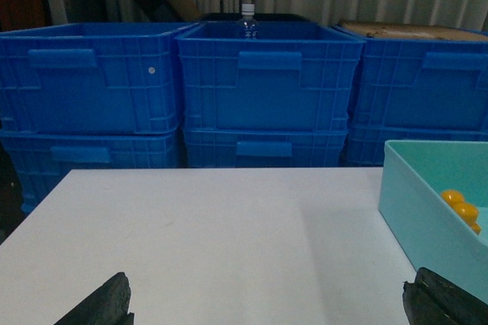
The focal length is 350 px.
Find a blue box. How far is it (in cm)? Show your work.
Location: (284, 80)
Opposite edges: (184, 76), (352, 76)
Span in pixels = 352 - 184 = 168 px
Actual span: about 29.2 cm
Distance = focal length * actual span / span in pixels = 350 * 29.2 / 168 = 60.8 cm
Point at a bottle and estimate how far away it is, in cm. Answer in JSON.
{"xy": [248, 25], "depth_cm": 83.5}
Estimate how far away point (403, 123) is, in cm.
66.7
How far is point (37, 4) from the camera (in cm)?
86.6
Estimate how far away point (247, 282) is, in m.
0.377
